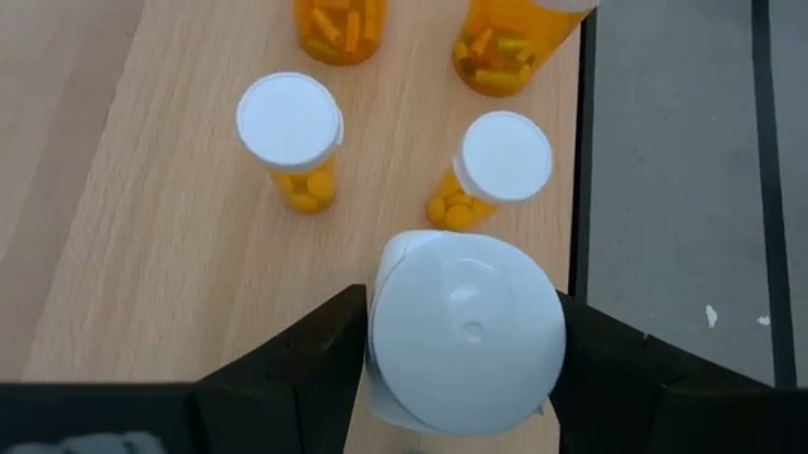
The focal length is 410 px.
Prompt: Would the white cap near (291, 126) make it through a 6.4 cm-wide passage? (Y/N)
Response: Y

